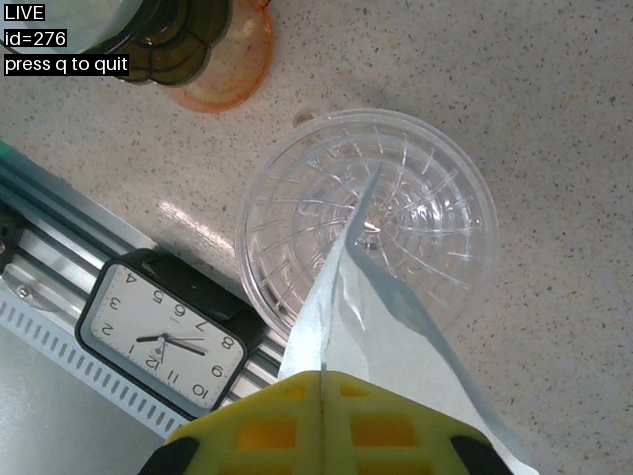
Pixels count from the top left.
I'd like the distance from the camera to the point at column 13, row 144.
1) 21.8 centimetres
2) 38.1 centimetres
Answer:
2
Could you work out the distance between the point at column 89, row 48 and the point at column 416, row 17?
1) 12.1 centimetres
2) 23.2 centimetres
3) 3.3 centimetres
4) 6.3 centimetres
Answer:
2
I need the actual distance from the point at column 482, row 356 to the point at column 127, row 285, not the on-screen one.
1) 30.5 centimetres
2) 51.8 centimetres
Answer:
1
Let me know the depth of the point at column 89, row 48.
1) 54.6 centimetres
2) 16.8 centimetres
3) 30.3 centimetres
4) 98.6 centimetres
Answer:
2
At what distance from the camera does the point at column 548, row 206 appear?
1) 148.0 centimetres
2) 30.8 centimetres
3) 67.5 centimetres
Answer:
2
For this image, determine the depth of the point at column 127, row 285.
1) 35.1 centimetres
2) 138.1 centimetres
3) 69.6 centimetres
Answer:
1
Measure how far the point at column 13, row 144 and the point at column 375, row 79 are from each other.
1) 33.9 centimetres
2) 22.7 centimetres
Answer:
1
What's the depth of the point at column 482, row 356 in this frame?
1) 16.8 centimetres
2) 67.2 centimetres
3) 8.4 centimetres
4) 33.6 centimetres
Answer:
4
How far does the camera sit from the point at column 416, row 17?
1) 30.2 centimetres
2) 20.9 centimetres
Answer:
1
